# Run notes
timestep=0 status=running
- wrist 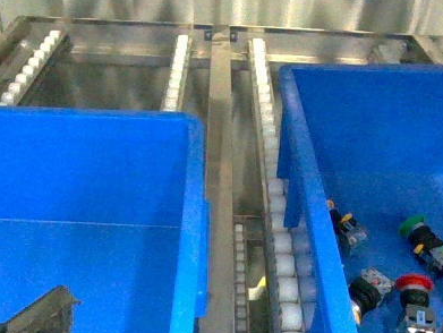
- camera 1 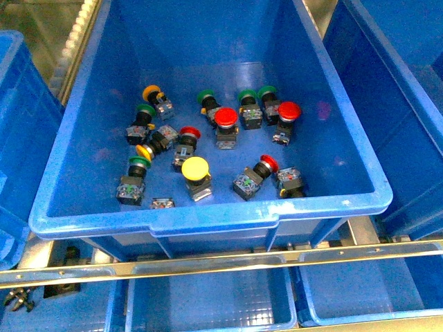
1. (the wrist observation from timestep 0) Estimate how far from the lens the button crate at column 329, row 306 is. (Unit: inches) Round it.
13
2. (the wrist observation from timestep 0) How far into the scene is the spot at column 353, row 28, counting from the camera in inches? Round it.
41
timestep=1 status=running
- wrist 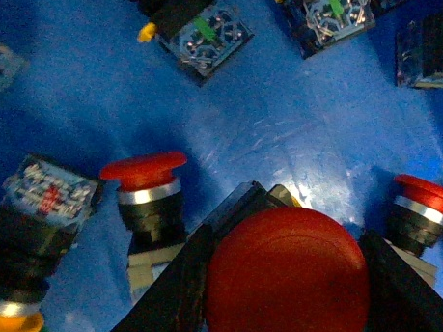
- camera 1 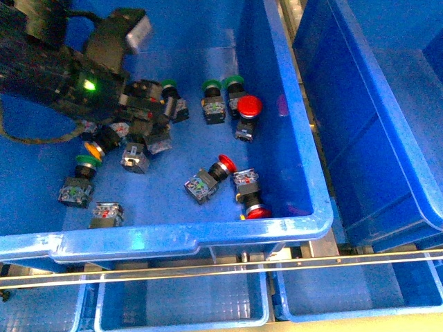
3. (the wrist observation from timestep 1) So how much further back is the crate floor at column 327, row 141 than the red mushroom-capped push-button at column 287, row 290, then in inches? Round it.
5
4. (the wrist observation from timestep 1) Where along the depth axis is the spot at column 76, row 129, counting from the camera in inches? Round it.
8
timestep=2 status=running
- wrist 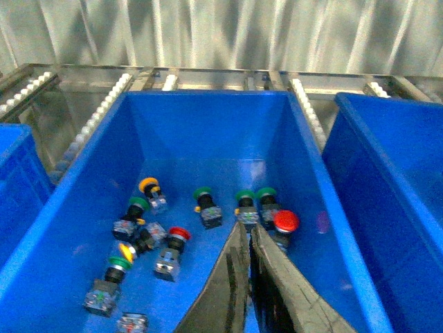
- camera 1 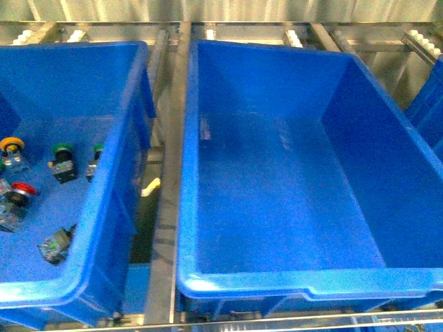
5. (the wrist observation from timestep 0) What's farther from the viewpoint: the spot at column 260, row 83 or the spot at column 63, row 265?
spot at column 260, row 83
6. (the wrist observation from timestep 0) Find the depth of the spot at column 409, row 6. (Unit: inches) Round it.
40
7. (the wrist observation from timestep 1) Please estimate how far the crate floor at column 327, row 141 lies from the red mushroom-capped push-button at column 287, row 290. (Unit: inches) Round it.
6
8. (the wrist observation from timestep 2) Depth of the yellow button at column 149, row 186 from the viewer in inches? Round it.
22
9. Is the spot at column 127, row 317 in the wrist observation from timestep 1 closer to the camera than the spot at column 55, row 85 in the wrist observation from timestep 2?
Yes.
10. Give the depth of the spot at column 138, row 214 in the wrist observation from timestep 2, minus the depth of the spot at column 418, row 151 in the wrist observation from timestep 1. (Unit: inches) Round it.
11
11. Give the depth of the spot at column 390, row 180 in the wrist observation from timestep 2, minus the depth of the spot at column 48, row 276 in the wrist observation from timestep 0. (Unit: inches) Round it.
-6
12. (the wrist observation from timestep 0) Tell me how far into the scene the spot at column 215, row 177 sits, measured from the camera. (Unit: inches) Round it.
25
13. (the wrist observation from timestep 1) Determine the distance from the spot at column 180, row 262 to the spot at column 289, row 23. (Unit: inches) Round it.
6
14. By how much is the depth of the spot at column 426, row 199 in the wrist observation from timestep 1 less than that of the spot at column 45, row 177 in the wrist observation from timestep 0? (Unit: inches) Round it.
13
